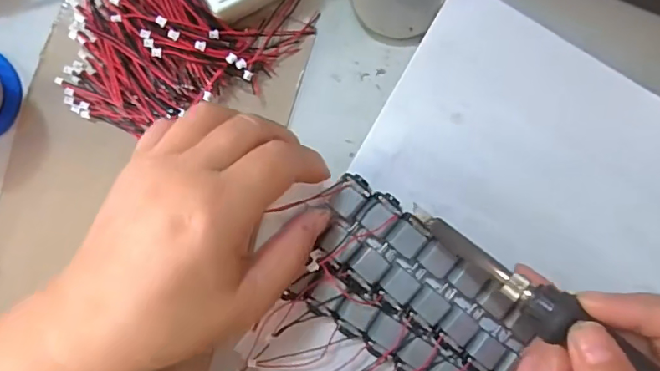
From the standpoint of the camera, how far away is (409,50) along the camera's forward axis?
0.939ft

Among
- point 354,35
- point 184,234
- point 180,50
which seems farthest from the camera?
point 354,35

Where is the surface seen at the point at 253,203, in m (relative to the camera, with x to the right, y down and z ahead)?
(-0.030, 0.007, 0.198)

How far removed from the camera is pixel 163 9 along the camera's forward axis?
0.820ft

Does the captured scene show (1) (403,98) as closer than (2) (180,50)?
No

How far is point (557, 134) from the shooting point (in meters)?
0.295

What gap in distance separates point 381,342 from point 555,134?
0.515 ft

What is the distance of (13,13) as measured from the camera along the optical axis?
0.876ft

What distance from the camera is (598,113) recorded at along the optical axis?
11.45 inches

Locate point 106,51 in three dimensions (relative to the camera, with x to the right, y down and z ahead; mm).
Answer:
(-116, -70, 256)

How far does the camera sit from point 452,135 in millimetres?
287

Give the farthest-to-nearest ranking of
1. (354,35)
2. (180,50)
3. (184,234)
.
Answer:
1. (354,35)
2. (180,50)
3. (184,234)

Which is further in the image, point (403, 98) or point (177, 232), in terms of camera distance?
point (403, 98)

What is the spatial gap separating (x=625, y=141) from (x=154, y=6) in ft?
0.894

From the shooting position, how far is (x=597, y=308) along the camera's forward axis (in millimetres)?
213

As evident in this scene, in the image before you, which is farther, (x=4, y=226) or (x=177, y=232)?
(x=4, y=226)

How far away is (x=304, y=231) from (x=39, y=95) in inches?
6.50

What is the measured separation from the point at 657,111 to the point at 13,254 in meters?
0.369

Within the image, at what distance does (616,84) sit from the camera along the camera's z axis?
0.945ft

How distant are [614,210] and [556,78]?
0.085 metres

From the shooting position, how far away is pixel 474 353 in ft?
0.916

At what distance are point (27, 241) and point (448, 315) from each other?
234 mm

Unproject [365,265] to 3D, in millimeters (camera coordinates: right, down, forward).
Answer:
(20, 43, 274)
